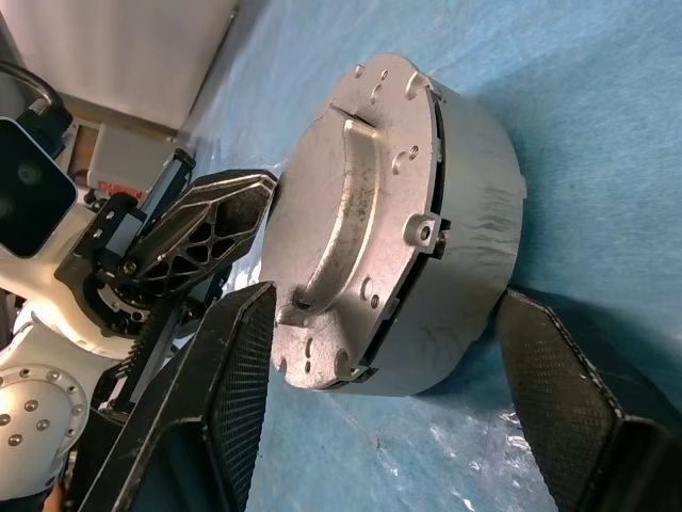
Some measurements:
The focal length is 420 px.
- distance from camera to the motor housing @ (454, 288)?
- 91 millimeters from the camera.
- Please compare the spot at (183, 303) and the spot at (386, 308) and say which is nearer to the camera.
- I'd say the spot at (386, 308).
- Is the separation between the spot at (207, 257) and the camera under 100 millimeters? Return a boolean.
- false
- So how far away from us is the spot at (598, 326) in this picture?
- About 84 millimeters from the camera.
